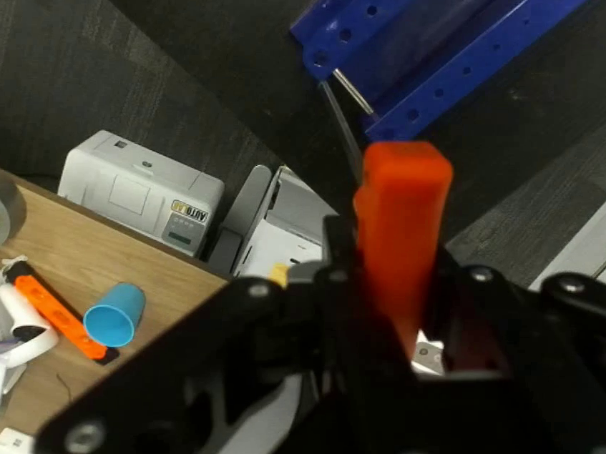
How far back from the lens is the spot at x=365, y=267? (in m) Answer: The camera is 0.136 meters from the spot at x=365, y=267.
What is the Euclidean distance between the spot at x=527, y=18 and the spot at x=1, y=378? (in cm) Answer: Straight line: 87.7 centimeters.
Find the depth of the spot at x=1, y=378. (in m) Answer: About 0.828 meters from the camera.
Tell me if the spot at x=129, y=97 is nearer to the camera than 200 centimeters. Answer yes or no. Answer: yes
